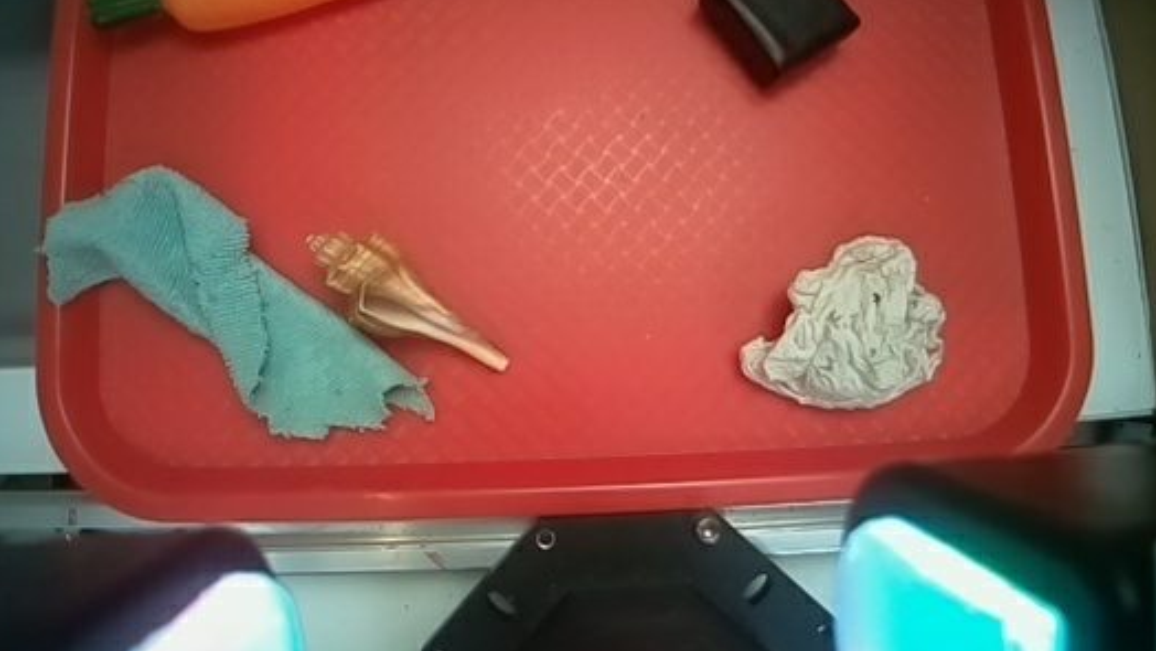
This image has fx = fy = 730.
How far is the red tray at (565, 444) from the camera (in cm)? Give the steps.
Real size ≈ 40.5 cm
Edges: (46, 163), (1063, 129)
Size in the image = √((1063 − 46)² + (163 − 129)²) = 1018 px
Depth = focal length × real size ÷ size in the image = 730 × 40.5 ÷ 1018 = 29.0 cm
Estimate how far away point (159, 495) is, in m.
0.266
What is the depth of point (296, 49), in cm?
29.1
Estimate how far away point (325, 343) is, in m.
0.277
